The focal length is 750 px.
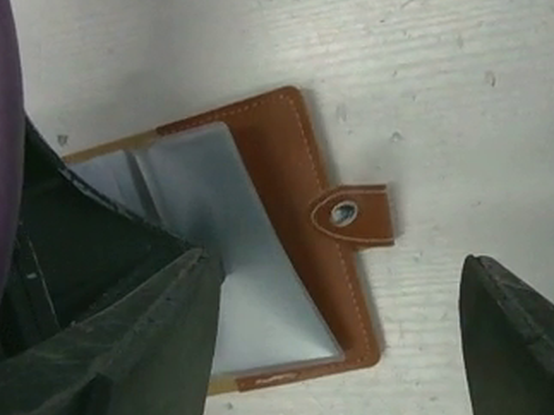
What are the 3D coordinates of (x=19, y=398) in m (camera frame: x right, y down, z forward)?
(-0.026, 0.019, 0.078)

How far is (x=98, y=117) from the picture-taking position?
294 mm

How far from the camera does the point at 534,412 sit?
8.9cm

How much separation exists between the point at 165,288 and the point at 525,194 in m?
0.164

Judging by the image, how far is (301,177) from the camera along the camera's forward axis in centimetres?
25.9

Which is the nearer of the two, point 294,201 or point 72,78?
point 294,201

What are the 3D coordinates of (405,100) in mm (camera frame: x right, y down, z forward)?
(45, -37, 255)

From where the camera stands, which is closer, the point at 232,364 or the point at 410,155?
the point at 410,155

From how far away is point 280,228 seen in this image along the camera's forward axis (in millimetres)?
267

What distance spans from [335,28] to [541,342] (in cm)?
18.6

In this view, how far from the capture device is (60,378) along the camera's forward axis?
0.086 m

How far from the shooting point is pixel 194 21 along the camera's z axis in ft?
0.905

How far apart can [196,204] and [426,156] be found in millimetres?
86

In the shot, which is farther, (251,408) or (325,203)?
(251,408)

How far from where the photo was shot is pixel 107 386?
84mm

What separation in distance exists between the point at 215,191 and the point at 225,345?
5.8 centimetres

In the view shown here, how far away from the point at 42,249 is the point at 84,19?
11.2cm

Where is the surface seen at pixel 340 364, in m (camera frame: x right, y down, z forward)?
(0.024, 0.057, 0.276)

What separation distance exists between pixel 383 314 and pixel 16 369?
19.3cm

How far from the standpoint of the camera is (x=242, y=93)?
0.899 ft

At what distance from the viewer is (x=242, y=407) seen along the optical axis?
29.3 cm
